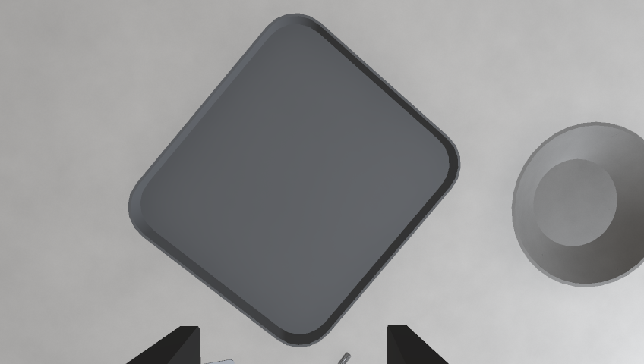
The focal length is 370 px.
Prompt: what in-plane offset gets the end effector aligned with the plate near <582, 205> in the wrist cam view
Answer in millimeters.
Response: 249 millimeters right, 21 millimeters up.

Prompt: Please find the distance between the tray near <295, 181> and the gripper's fingertips. Answer in millimeters.
Response: 196 millimeters.

Prompt: What's the left-right, up-down, front-back correction to get the jaws on pixel <624, 39> (millimeters)?
Response: 283 millimeters right, 170 millimeters up, 213 millimeters forward.

Prompt: From the wrist camera view, is pixel <100, 332> on the gripper's left side? Reply YES or NO.
Response: YES.

Prompt: How far does pixel <296, 125> sit from the gripper fingertips (millimeters)?
Response: 212 millimeters.

Prompt: How far should I advance the hand so its fingertips are level with the plate (millimeters)?
Response: 206 millimeters.

